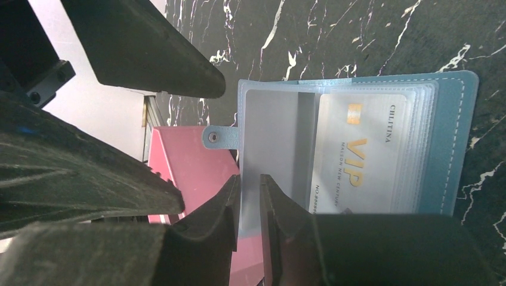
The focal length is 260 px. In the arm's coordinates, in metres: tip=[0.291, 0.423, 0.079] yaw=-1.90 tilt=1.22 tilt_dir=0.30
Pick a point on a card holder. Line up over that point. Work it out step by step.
Card holder: at (459, 143)
Spot straight below the gripper: (279, 172)
Offset right in the image ≈ 0.086 m
Offset up in the image ≈ 0.019 m
Image right, in the arm's axes = (cos(yaw), sin(yaw)) = (cos(-1.90), sin(-1.90)) = (-0.323, -0.946)
Image up, in the arm's axes = (-sin(yaw), cos(yaw)) = (0.946, -0.323)
Move = offset right × image right + offset up × image up = 0.086 × (-0.323, -0.946) + 0.019 × (0.946, -0.323) = (-0.010, -0.087) m
New position = tip + move = (0.291, 0.423) + (-0.010, -0.087) = (0.281, 0.336) m
Length of the move = √((-0.010)² + (-0.087)²) = 0.088 m
Already lined up (within 0.02 m)? 0.088 ≥ 0.02, so no
